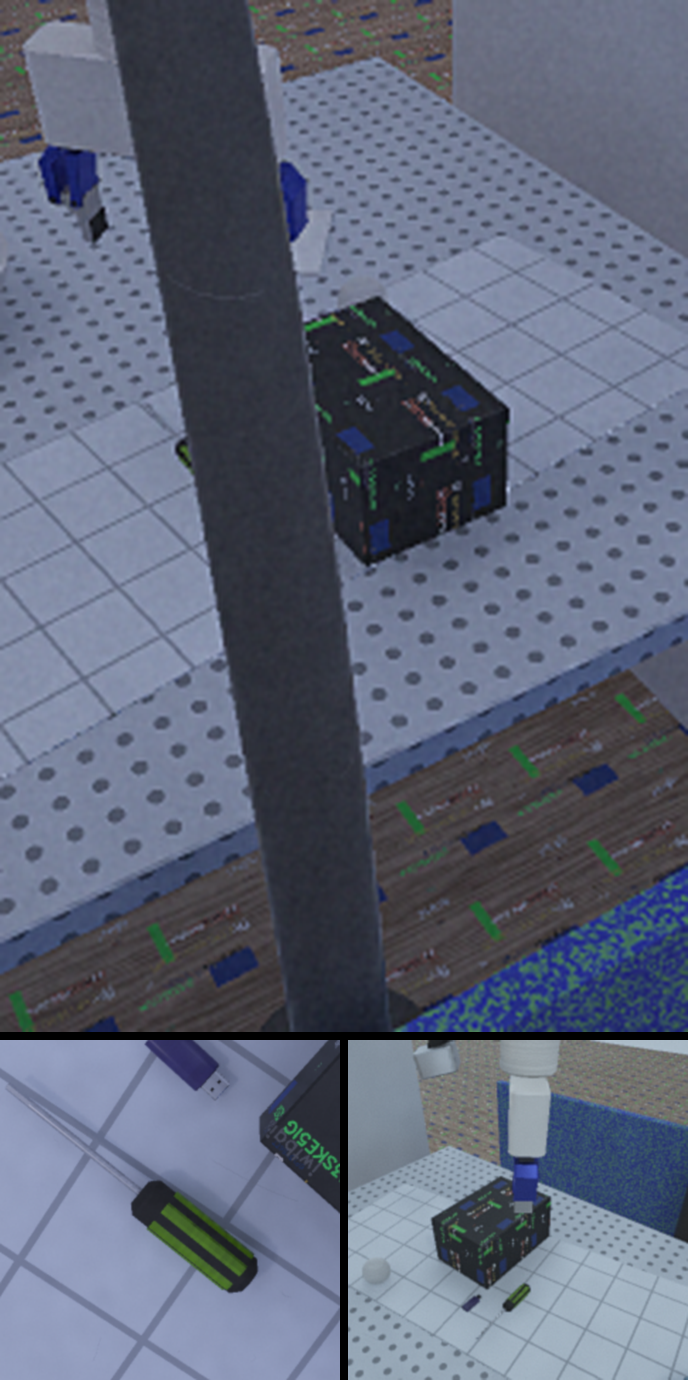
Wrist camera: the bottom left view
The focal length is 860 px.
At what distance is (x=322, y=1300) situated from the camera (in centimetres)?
31.4

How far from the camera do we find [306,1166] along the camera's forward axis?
0.223m

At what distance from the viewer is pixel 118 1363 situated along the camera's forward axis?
0.326m

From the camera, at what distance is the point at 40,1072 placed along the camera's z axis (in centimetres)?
30.8

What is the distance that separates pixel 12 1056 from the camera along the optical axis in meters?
0.308

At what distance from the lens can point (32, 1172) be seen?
31.6 centimetres
